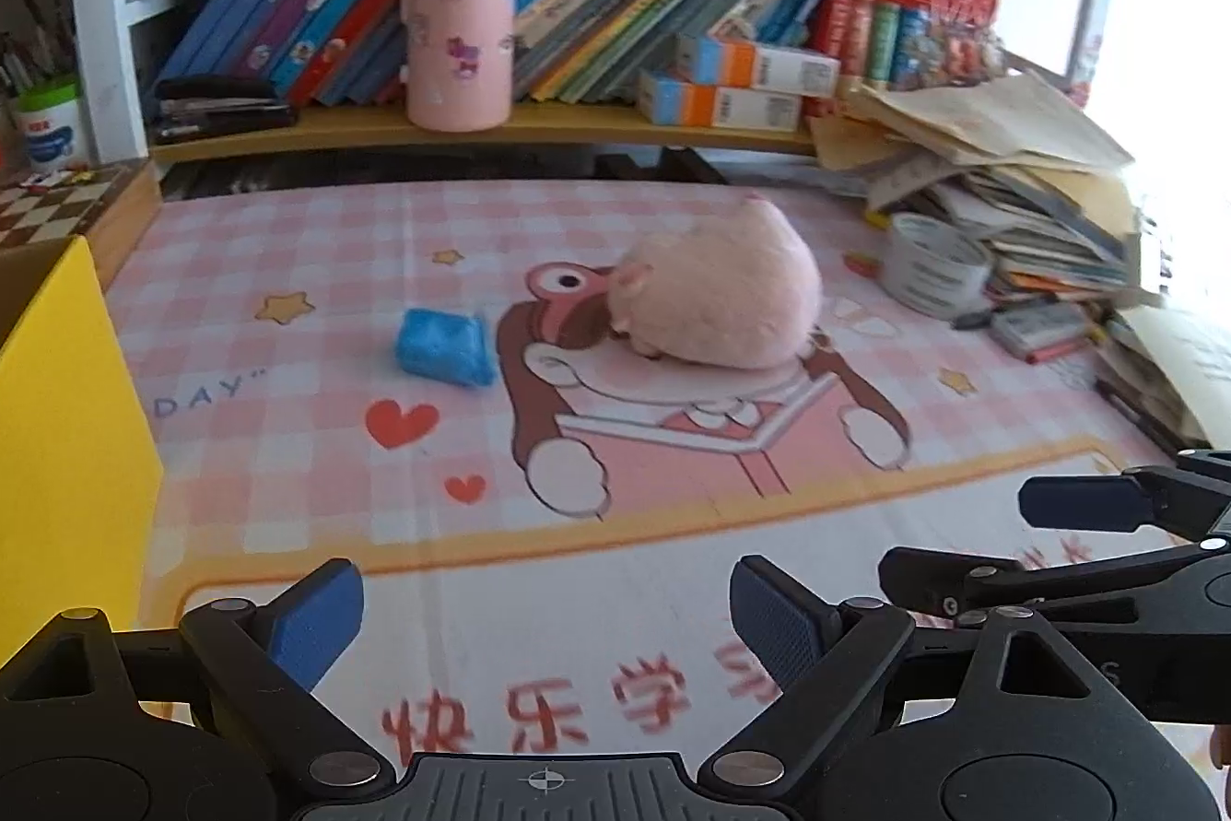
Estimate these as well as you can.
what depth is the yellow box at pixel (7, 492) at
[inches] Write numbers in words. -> five inches
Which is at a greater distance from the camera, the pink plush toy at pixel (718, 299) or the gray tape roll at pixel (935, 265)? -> the gray tape roll
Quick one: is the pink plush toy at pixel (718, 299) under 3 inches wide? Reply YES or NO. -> NO
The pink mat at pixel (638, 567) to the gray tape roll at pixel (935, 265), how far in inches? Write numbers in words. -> twelve inches
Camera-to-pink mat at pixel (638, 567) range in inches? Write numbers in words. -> ten inches
